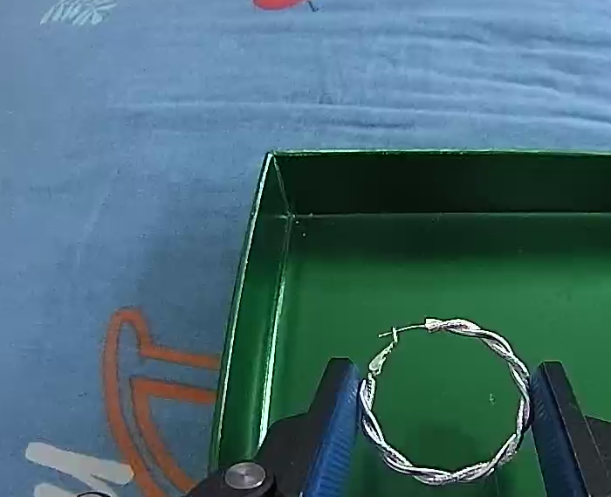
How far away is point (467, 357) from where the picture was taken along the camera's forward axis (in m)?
0.16

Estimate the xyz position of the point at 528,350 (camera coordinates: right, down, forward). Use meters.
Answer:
(0.071, 0.034, 0.160)

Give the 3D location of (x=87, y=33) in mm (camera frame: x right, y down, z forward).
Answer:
(-167, -149, 349)

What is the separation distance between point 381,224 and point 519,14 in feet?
0.63

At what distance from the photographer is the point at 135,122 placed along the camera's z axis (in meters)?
0.27

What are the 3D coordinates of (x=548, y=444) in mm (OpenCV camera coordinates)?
(45, 39, 91)

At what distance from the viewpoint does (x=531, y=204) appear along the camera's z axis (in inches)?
7.25

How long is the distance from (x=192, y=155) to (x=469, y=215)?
5.05 inches

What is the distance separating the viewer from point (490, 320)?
16.9 centimetres

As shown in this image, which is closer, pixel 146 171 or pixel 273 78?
pixel 146 171

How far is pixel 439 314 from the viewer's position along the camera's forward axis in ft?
0.57

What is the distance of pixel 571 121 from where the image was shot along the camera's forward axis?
8.97 inches

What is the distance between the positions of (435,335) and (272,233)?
0.211ft

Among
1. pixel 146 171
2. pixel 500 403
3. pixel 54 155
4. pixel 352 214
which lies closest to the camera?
pixel 500 403

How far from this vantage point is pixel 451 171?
0.588 ft

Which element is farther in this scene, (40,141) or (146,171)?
(40,141)

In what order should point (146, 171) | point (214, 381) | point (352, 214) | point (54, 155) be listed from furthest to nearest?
point (54, 155) → point (146, 171) → point (352, 214) → point (214, 381)

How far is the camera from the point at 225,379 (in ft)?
0.45

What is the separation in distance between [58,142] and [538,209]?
0.25 m

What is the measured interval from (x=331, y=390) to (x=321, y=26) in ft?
0.81

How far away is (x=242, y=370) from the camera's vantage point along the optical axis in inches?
5.87

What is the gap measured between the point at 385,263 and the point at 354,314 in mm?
22

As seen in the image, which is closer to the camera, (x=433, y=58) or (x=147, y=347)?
(x=147, y=347)
